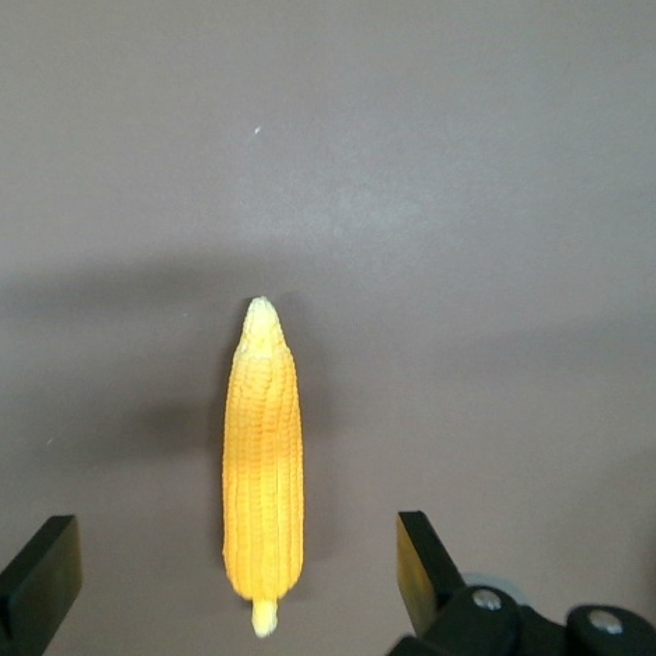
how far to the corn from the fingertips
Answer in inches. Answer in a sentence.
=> The gap between the jaw tips and the corn is about 6 inches.
